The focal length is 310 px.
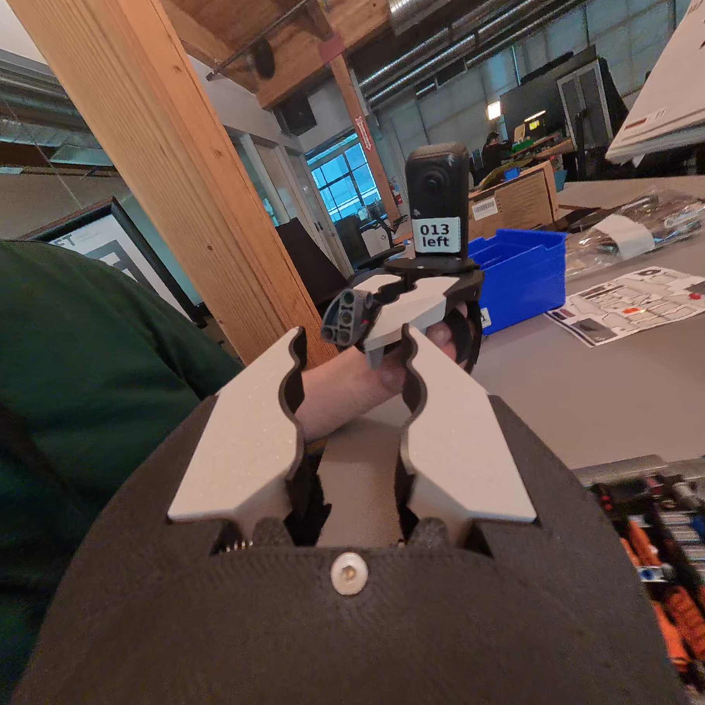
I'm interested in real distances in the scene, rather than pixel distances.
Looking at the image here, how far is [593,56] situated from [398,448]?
710.1cm

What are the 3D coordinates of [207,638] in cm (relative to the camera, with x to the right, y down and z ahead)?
(-2.0, 3.9, 4.2)

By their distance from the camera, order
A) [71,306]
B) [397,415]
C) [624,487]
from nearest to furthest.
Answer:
[624,487] < [71,306] < [397,415]

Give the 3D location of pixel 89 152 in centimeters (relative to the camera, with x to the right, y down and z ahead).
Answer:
(-249.9, -189.1, 301.9)

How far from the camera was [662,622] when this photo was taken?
13.8 centimetres

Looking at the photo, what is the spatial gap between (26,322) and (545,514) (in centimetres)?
34.3

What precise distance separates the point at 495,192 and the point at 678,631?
902mm

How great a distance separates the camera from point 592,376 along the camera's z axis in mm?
318

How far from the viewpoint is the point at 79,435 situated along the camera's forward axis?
23.2 centimetres

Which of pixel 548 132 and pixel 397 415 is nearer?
pixel 397 415

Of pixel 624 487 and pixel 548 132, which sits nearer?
pixel 624 487

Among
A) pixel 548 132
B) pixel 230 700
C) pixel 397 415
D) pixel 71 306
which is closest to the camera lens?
pixel 230 700

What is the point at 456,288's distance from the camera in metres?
0.192

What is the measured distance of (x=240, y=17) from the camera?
11.717 ft

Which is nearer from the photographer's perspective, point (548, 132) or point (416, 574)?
point (416, 574)

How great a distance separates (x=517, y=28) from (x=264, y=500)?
298.81 inches

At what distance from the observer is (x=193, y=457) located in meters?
0.072

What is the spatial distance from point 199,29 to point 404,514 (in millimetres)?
4979

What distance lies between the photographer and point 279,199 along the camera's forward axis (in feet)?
13.930

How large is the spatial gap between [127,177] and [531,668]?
32.63 inches

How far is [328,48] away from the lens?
4.156 m

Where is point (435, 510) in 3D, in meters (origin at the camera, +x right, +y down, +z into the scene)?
(0.018, 0.035, 0.068)

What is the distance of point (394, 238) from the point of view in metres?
1.845
